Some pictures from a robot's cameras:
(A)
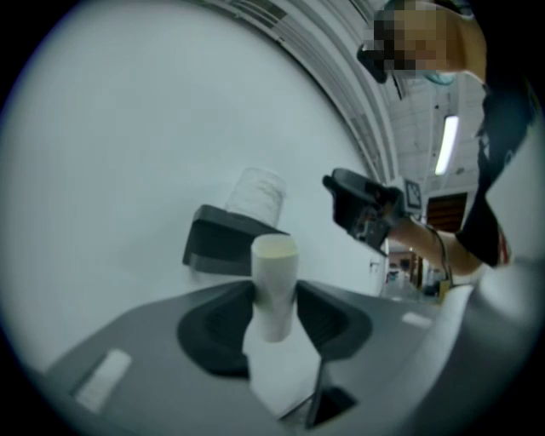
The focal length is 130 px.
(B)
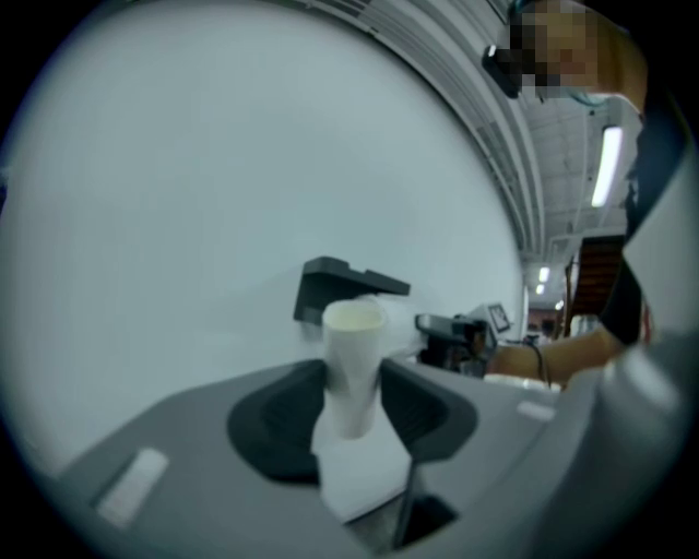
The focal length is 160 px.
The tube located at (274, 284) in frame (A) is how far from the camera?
8.4 cm
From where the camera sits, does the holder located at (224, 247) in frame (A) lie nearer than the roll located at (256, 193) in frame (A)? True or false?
false
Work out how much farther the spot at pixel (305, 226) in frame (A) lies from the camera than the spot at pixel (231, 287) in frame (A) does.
35.9 cm
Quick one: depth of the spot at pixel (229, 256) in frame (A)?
25.0 cm
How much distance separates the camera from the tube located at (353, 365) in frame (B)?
8.3 cm
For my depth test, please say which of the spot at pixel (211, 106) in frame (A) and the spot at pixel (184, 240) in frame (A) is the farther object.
the spot at pixel (211, 106) in frame (A)
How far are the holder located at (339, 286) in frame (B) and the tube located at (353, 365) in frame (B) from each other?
22.2 cm
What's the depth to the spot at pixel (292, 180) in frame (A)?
41.5 cm
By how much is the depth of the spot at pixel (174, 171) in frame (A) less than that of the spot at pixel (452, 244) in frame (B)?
35.9 cm
